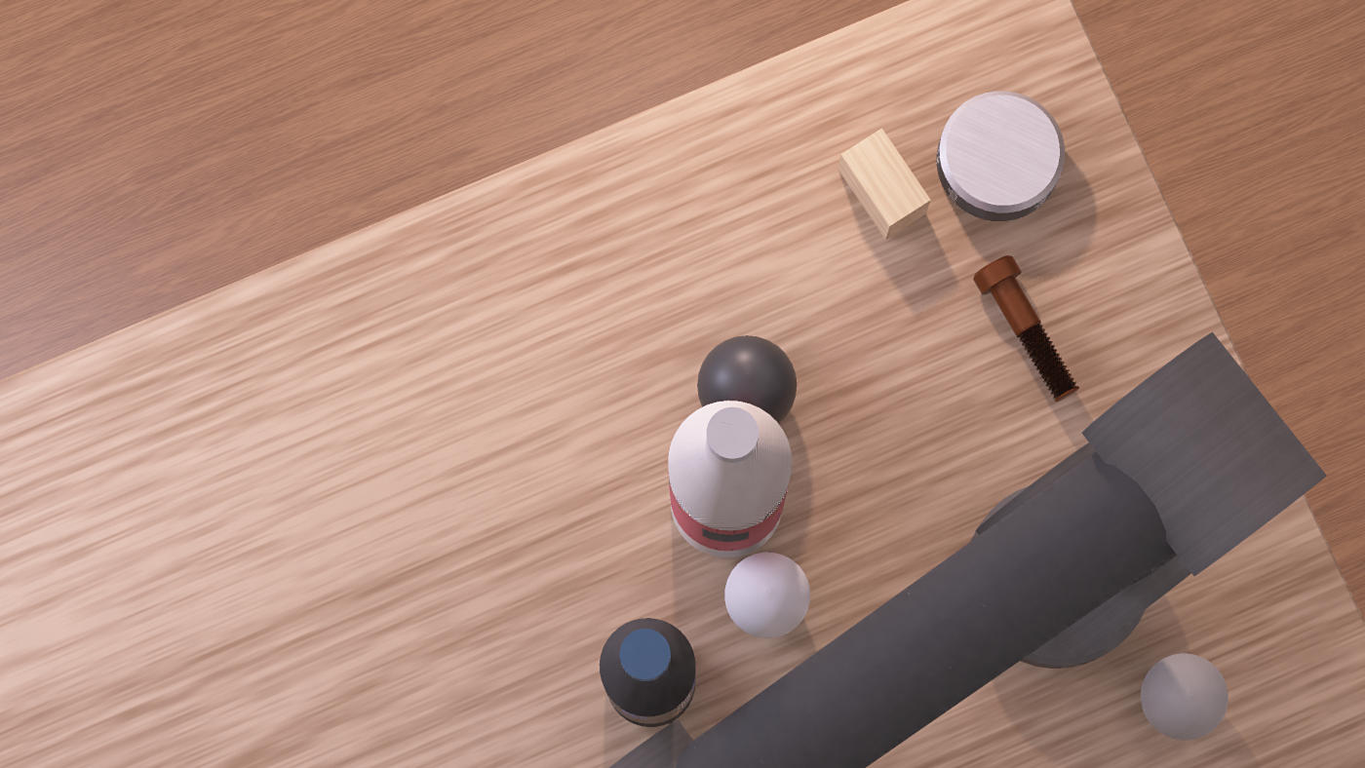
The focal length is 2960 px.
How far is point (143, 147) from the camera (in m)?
2.75
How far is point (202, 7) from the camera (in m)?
2.77
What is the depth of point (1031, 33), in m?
2.05
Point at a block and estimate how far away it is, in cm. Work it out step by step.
Location: (883, 183)
Edges: (857, 144), (910, 222)
Size in the image = sqrt((910 - 857)^2 + (222 - 144)^2) = 94 px
Real size: about 6.4 cm
Distance = focal length * real size / size in the image = 2960 * 6.4 / 94 = 201.5 cm
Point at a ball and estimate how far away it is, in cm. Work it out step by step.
Location: (767, 595)
Edges: (724, 595), (809, 595)
Size in the image = 809 - 724 = 85 px
Real size: about 5.6 cm
Distance = focal length * real size / size in the image = 2960 * 5.6 / 85 = 195.0 cm
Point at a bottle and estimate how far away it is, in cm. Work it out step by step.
Location: (648, 672)
Edges: (600, 672), (695, 672)
Size in the image = 695 - 600 = 95 px
Real size: about 5.9 cm
Distance = focal length * real size / size in the image = 2960 * 5.9 / 95 = 183.8 cm
